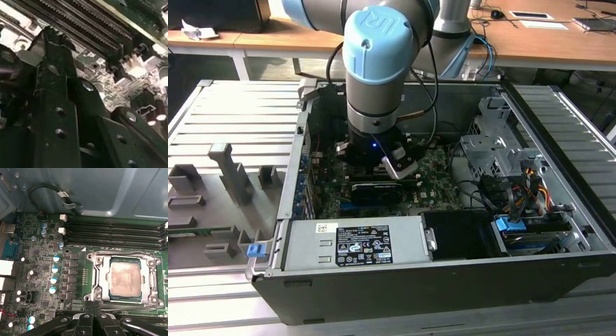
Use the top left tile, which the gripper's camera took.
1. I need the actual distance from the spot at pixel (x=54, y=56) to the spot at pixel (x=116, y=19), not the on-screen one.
45 mm.
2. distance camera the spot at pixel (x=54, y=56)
131 mm.
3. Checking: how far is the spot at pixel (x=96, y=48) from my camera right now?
172 mm.
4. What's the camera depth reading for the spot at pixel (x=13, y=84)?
107 mm.
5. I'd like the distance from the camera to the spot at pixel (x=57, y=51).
137 mm.
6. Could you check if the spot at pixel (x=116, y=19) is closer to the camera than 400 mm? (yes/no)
Yes.
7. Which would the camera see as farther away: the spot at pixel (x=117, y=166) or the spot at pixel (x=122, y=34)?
The spot at pixel (x=122, y=34).
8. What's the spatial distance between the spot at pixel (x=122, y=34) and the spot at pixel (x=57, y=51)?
46 mm.
